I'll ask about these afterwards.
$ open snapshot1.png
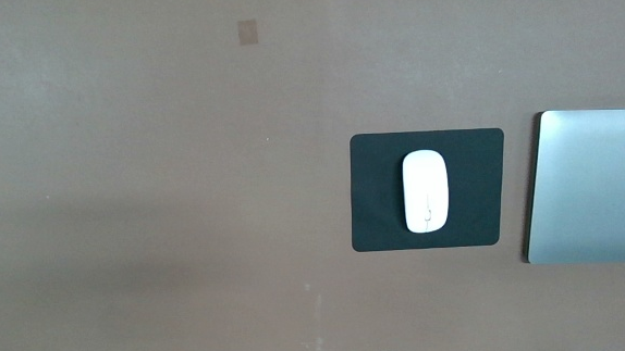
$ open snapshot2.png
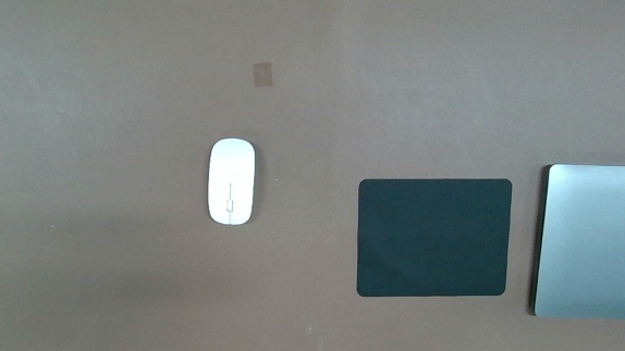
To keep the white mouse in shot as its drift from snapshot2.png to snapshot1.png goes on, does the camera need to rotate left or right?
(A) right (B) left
A
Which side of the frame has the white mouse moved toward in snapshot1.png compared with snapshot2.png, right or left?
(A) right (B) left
A
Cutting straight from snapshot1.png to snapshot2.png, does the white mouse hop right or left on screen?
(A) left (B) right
A
